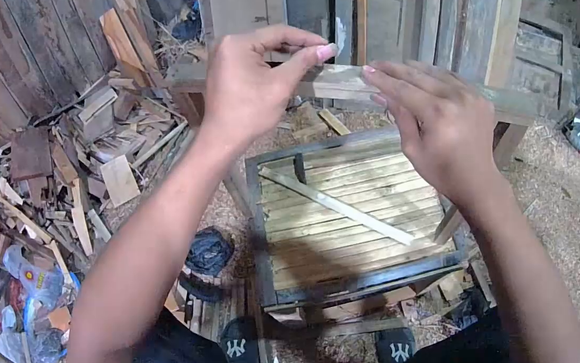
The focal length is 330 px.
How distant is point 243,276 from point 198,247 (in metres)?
0.174

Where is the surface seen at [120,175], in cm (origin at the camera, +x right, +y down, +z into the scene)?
(-70.1, -2.7, 121.2)

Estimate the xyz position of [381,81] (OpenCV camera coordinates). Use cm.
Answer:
(7.9, -8.6, 26.5)

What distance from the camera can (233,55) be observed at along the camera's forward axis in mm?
230

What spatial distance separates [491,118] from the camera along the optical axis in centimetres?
24.0

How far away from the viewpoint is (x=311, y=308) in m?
0.826

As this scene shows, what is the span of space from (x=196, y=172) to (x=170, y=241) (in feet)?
0.216

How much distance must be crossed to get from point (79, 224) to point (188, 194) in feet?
3.925

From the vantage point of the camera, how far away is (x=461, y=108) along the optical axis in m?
0.222

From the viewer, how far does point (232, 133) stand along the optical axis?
0.248 metres

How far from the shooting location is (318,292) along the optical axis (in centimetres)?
56.0

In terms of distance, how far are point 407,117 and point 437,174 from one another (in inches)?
2.18

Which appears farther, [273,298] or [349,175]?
[349,175]

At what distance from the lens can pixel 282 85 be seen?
0.255m

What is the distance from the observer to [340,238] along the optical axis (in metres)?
0.604

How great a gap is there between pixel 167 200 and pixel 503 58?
1.231 metres

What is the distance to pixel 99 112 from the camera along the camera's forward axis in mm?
1238

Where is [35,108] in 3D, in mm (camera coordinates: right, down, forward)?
(-1321, -381, 1272)

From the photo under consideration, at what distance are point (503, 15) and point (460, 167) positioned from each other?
3.398 feet
